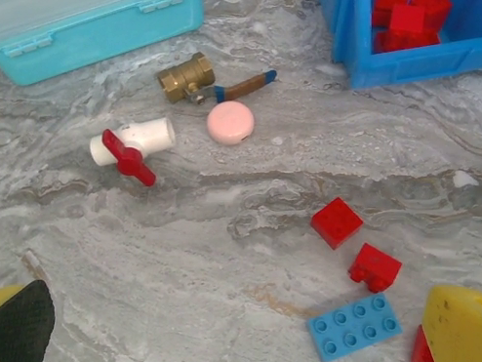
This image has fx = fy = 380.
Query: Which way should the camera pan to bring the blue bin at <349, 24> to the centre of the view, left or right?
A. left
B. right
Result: B
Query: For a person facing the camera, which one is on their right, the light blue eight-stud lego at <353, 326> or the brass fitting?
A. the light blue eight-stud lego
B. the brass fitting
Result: B
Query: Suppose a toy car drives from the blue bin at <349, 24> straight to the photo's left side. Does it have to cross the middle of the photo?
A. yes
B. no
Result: A
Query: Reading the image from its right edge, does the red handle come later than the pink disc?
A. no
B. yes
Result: B
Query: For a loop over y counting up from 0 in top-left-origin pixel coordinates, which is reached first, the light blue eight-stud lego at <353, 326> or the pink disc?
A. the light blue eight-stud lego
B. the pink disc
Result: B
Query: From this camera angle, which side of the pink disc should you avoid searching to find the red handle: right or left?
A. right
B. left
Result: A
